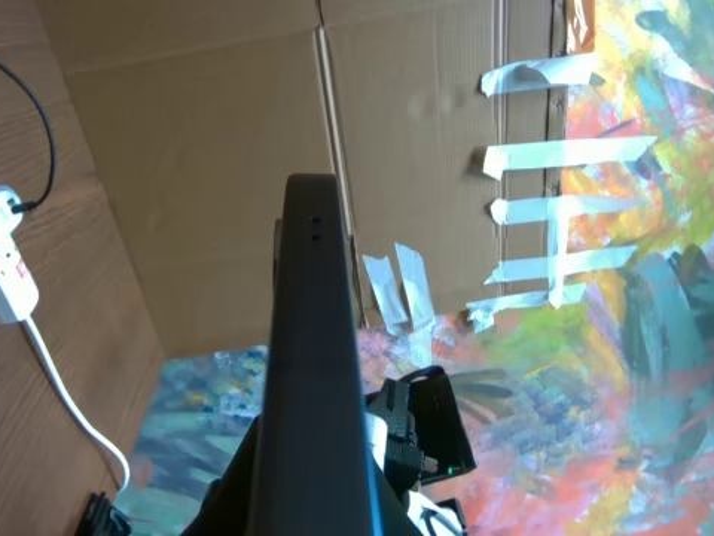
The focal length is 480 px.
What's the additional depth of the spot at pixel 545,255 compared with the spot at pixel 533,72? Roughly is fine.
17 centimetres
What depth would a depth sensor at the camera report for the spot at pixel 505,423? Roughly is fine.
125 centimetres
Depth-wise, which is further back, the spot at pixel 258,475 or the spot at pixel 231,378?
the spot at pixel 231,378
